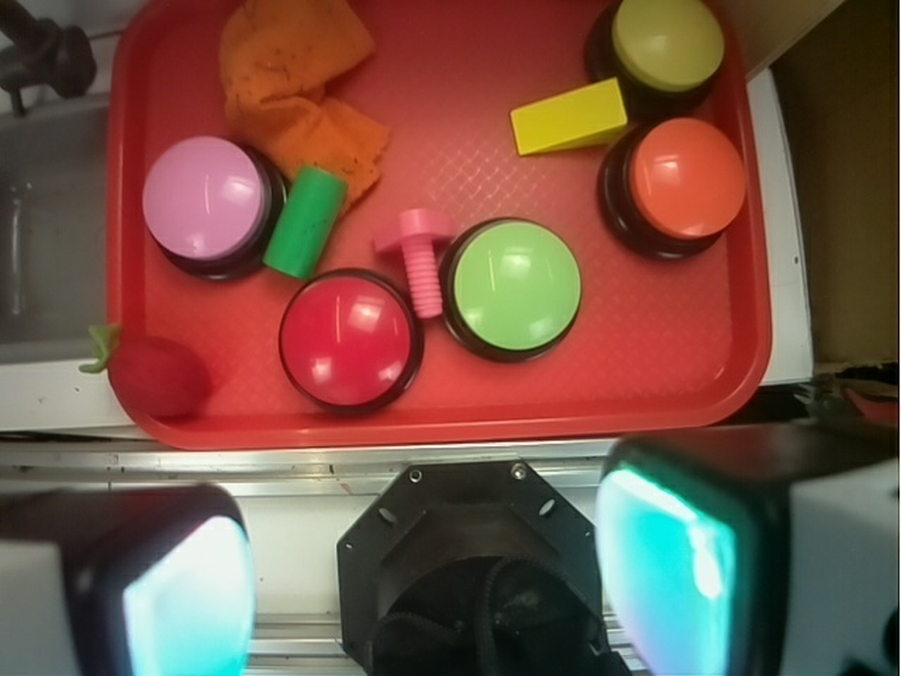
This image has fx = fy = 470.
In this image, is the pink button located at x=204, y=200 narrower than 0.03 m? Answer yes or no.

no

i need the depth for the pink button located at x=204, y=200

roughly 253 mm

